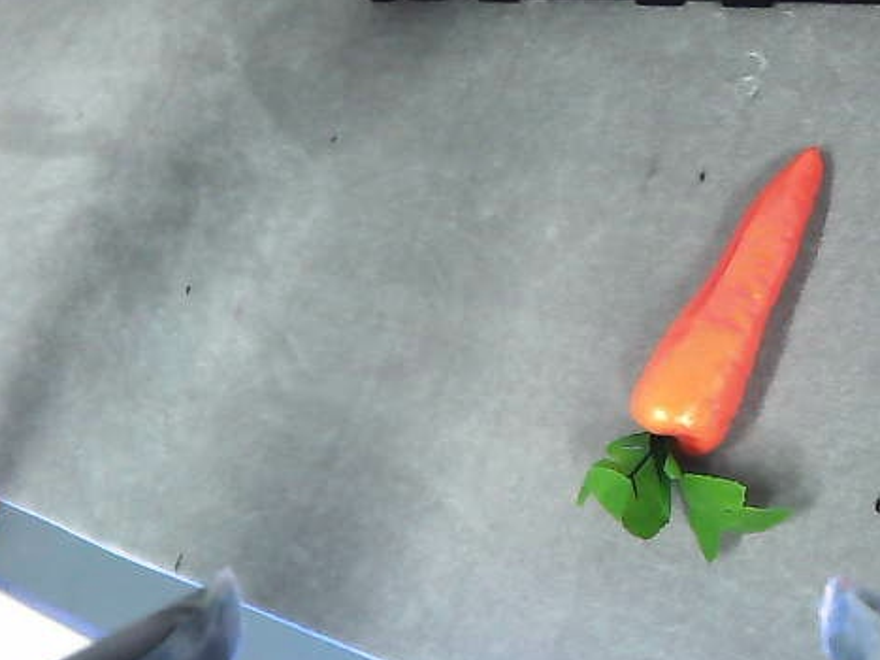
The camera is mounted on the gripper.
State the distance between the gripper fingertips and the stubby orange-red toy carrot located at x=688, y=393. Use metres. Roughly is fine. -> 0.21 metres
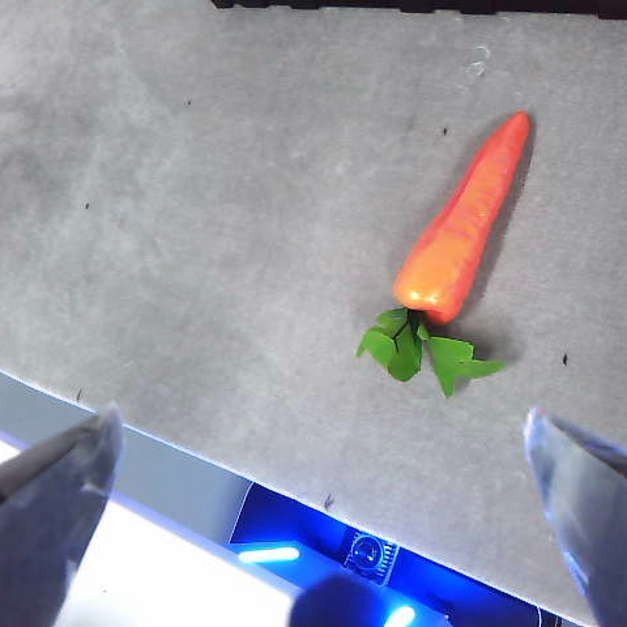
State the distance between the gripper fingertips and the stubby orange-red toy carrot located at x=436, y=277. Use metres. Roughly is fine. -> 0.22 metres
